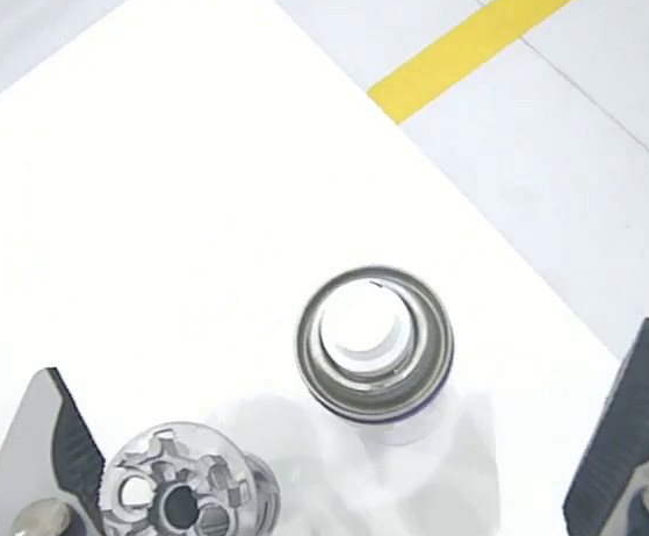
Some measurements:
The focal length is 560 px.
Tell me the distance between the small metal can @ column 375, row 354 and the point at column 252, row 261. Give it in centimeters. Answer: The distance is about 14.1 centimeters.
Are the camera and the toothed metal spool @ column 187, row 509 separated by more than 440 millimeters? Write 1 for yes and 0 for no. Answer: 0
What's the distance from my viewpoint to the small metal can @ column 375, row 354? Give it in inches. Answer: I'd say 5.4 inches.
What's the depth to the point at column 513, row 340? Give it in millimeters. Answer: 233 millimeters from the camera.
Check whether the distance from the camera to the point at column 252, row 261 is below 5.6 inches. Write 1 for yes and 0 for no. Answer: 0
